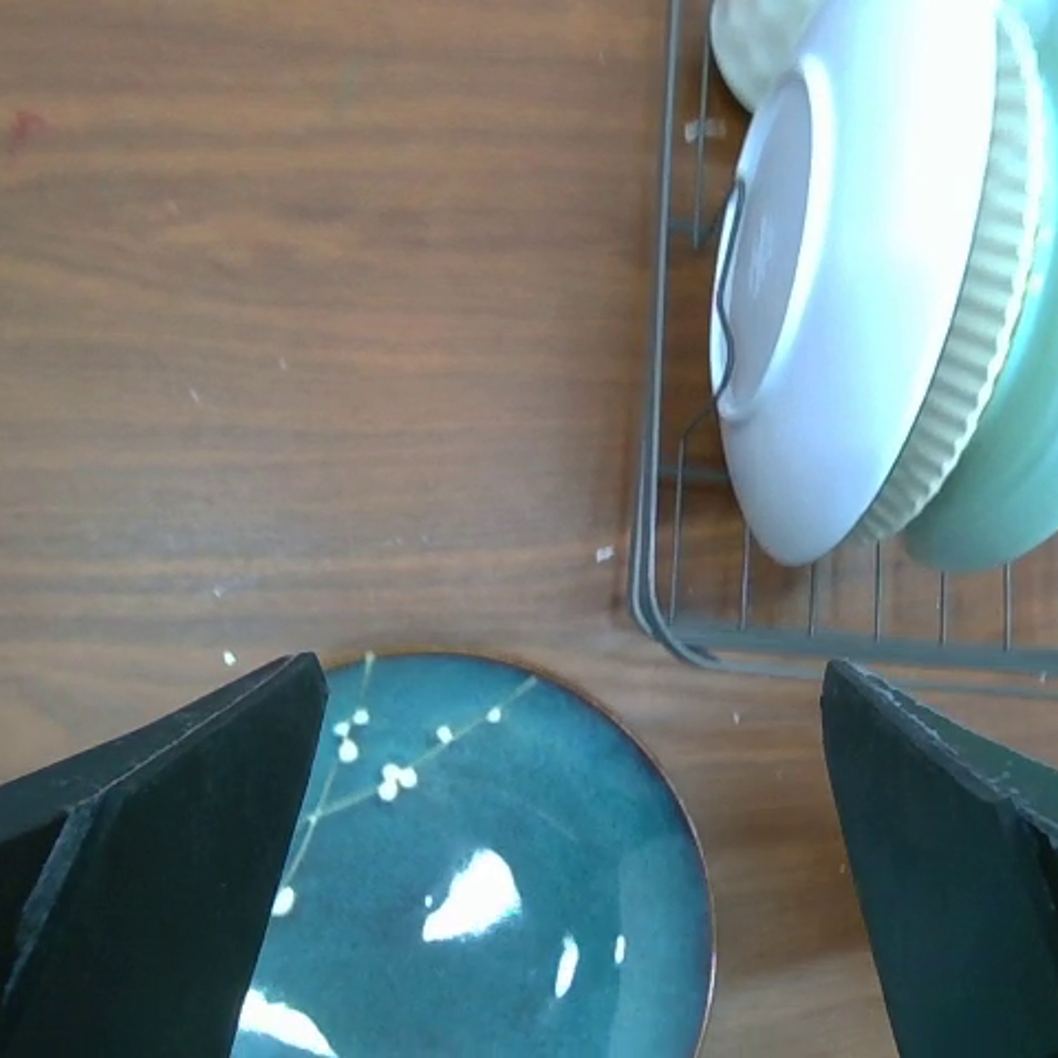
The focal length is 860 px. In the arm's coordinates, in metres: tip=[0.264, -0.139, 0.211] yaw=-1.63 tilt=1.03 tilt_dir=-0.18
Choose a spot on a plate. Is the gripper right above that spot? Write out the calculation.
Plate: at (497, 891)
Going straight down, the gripper lands at: (493, 686)
Gap right in the image ≈ 0.004 m
Gap up in the image ≈ -0.076 m
Image right, in the arm's axes = (cos(yaw), sin(yaw)) = (cos(-1.63), sin(-1.63)) = (-0.059, -0.998)
Image up, in the arm's axes = (-sin(yaw), cos(yaw)) = (0.998, -0.059)
Move = gap right × image right + gap up × image up = 0.004 × (-0.059, -0.998) + (-0.076) × (0.998, -0.059) = (-0.076, 0.000) m
Goal = tip + move = (0.264, -0.139) + (-0.076, 0.000) = (0.188, -0.139) m
Distance to move = √((-0.076)² + 0.000²) = 0.076 m
Lined up (within 0.02 m)? 0.076 ≥ 0.02, so no
